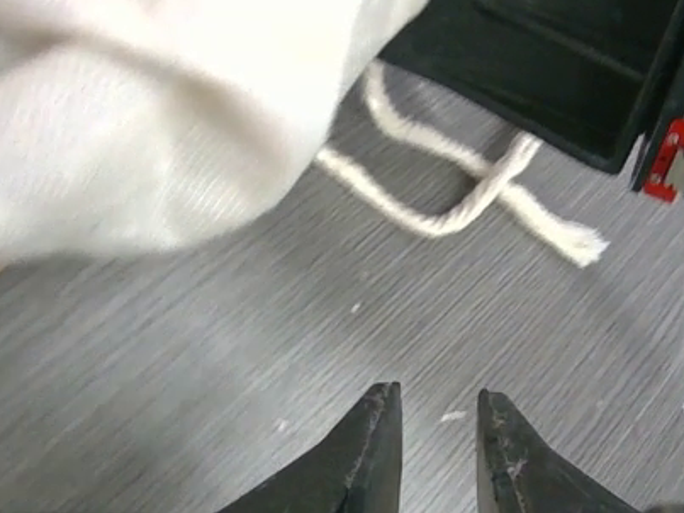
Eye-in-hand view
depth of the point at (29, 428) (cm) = 19.3
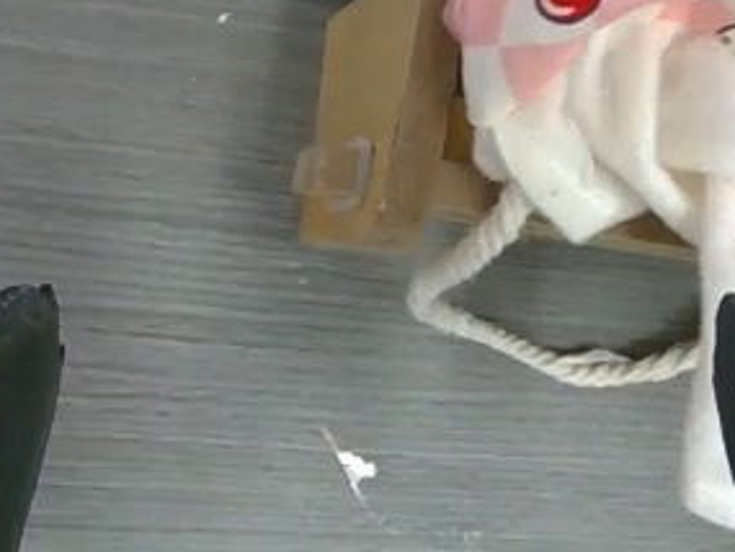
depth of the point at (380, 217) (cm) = 20.4
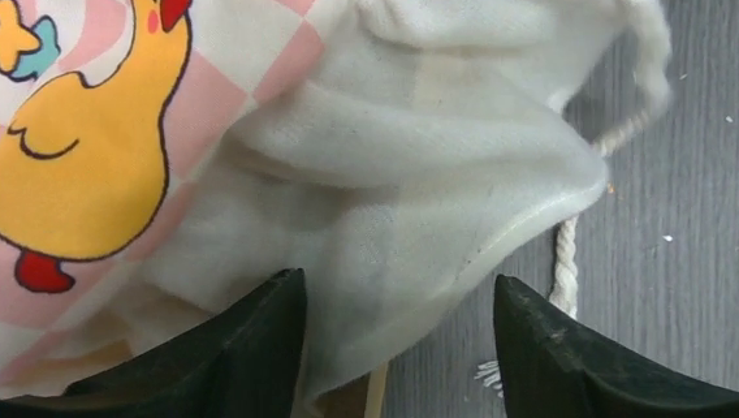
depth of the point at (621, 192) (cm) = 20.8
